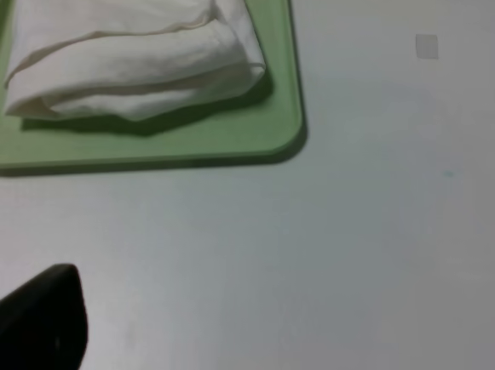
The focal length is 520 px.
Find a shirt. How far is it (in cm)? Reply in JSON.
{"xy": [128, 38], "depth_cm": 38.1}
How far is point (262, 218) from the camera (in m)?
0.352
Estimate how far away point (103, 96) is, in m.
0.378
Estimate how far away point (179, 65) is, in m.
0.375
